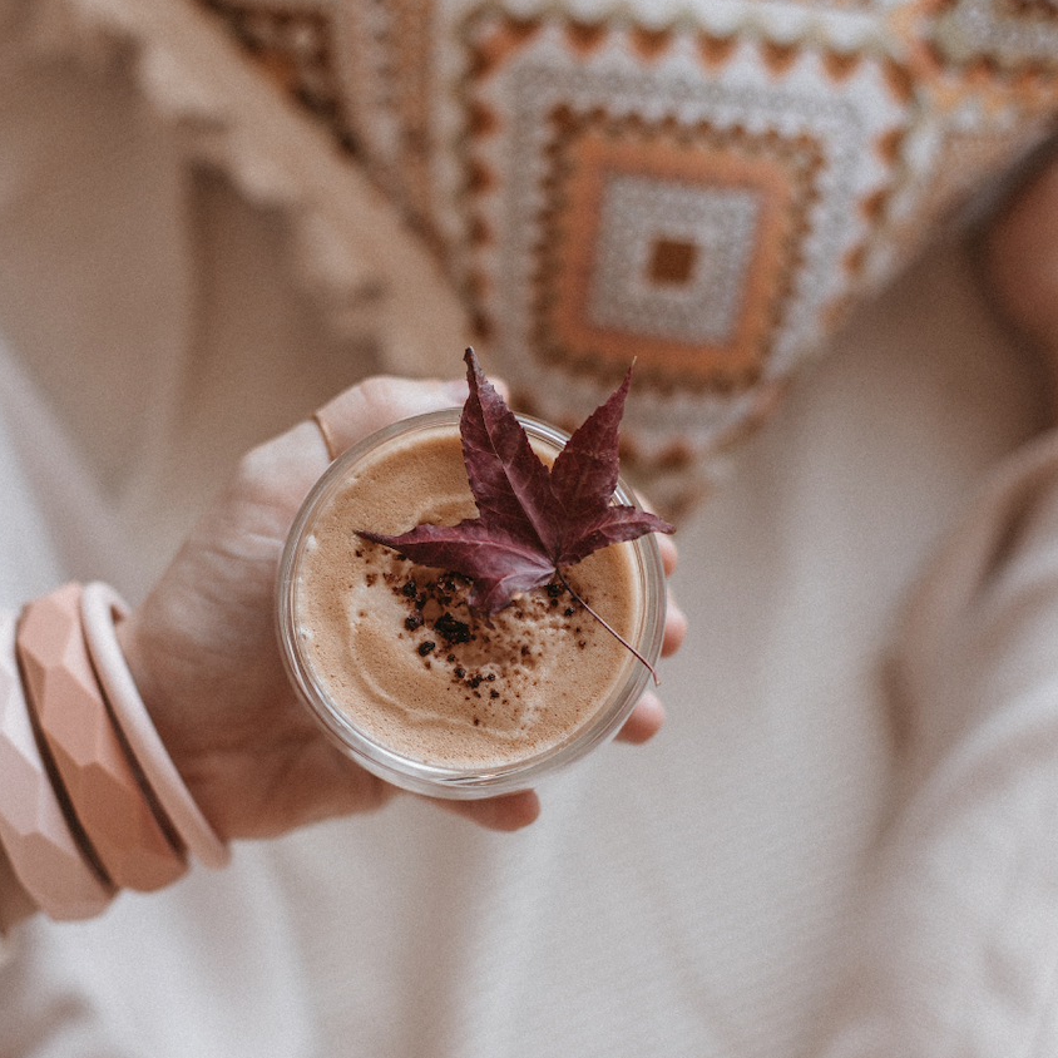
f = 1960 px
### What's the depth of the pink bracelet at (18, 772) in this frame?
46.5 cm

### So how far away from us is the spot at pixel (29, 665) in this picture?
47.2 cm

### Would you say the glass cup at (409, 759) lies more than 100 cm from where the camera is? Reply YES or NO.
NO

